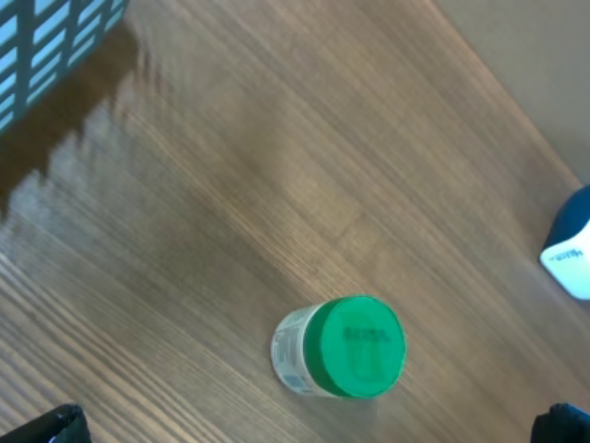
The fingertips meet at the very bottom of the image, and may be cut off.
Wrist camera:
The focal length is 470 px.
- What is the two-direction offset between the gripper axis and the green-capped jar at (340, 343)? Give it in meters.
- 0.013 m right; 0.104 m down.
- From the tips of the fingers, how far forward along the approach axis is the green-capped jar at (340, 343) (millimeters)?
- 174 mm.
